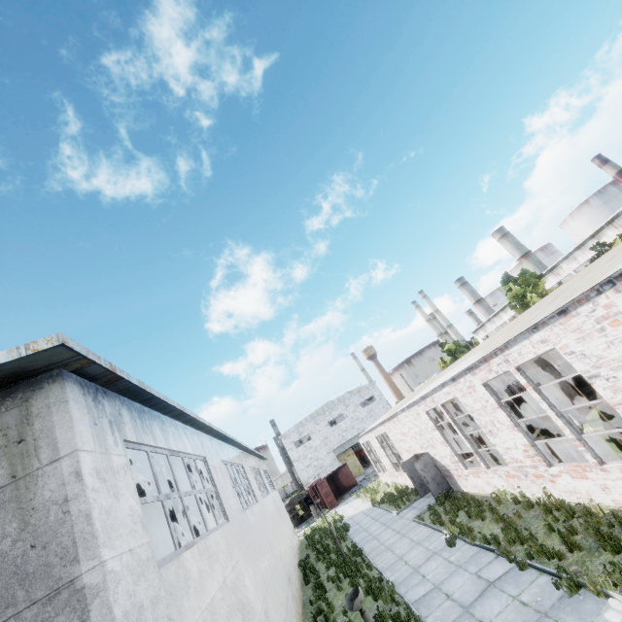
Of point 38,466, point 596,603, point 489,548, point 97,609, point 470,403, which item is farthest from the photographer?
point 470,403

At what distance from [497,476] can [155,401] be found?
13.8 metres

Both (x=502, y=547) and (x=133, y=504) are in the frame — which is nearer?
(x=133, y=504)

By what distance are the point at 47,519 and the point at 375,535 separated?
19330 millimetres

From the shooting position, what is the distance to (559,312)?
7660 mm

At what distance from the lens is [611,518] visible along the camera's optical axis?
8242 mm

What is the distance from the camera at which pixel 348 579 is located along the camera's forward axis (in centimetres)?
1462

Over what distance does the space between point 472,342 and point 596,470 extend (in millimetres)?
74876

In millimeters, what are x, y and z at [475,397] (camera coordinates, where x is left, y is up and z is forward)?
(-6402, -3380, 12086)

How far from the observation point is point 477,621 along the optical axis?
7.67 m

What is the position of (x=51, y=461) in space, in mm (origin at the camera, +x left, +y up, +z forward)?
(3400, -1971, 4082)

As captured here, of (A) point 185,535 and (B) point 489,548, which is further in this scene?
(A) point 185,535

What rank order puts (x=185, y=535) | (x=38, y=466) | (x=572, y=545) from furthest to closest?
(x=185, y=535)
(x=572, y=545)
(x=38, y=466)

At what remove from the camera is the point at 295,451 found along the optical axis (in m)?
49.6

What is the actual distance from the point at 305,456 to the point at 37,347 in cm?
5054

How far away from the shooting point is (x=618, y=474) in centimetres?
811

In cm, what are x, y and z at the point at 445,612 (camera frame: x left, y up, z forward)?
(-374, -838, 863)

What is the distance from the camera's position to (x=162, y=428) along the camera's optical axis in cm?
774

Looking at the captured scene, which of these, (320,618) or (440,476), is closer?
(320,618)

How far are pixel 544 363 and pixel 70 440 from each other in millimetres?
15360

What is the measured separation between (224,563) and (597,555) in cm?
890

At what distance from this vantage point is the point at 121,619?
11.6ft

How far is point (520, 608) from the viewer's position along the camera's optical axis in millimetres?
7266
